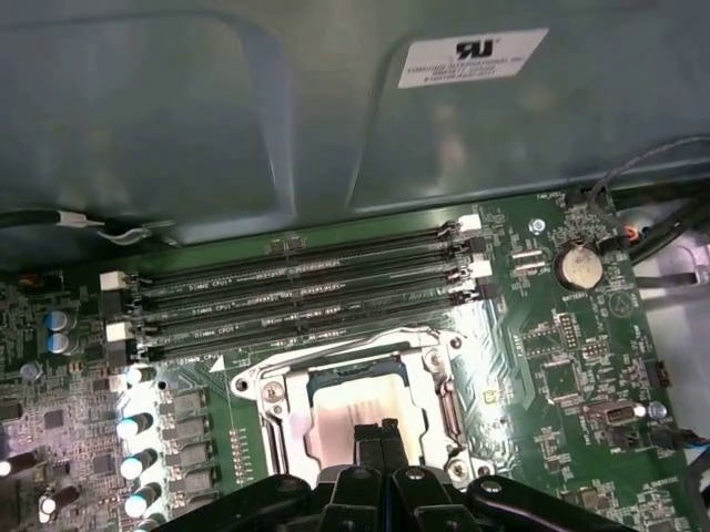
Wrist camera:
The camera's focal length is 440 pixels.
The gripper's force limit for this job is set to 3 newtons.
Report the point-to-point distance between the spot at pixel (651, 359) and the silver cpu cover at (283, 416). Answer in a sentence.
The Euclidean distance from the spot at pixel (651, 359) to the silver cpu cover at (283, 416) measures 172 millimetres.
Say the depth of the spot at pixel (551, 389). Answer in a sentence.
The spot at pixel (551, 389) has a depth from the camera of 198 millimetres.
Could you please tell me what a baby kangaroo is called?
A baby kangaroo is called a joey.
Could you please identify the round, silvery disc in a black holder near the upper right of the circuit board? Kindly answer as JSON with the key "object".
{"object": "coin cell battery"}
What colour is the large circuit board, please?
Mostly green
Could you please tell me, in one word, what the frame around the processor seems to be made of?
Metal
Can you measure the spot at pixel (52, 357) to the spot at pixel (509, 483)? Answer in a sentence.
Taking depth into account, the spot at pixel (52, 357) and the spot at pixel (509, 483) are 177 millimetres apart.
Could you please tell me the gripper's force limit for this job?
The gripper's force limit for this job is 3 newtons.
